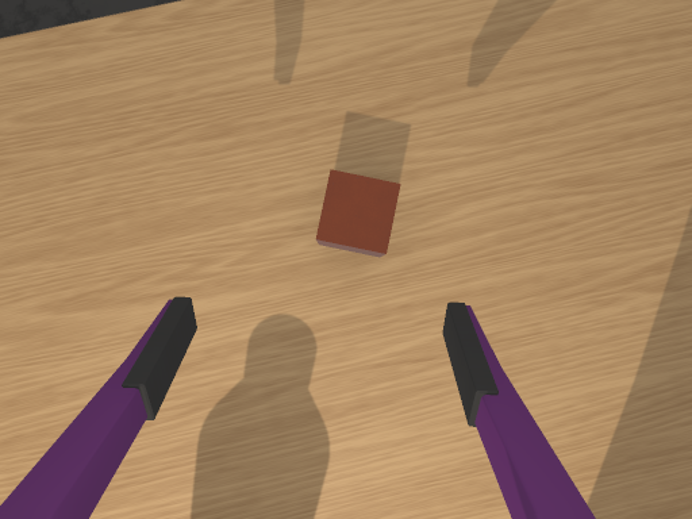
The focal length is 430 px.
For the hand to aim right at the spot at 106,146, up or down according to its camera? up
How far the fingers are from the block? 9.6 centimetres
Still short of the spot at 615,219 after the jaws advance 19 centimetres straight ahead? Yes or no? no
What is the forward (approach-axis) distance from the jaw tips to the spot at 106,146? 15.2 centimetres
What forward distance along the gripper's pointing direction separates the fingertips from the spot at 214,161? 14.8 centimetres
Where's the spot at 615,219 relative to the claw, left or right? right
